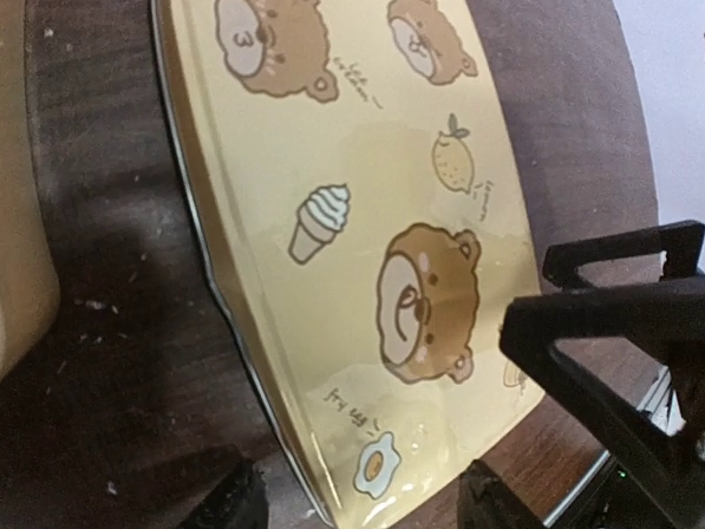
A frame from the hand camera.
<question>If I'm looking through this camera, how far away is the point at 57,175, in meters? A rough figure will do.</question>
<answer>0.08 m</answer>
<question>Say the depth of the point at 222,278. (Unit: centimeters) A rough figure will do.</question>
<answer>9 cm</answer>
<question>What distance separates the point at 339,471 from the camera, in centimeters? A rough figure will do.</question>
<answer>10 cm</answer>
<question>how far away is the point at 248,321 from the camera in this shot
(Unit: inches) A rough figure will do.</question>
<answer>4 in</answer>
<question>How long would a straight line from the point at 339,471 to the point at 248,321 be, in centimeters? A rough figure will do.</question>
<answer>5 cm</answer>
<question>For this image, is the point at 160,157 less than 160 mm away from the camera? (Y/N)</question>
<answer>Y</answer>
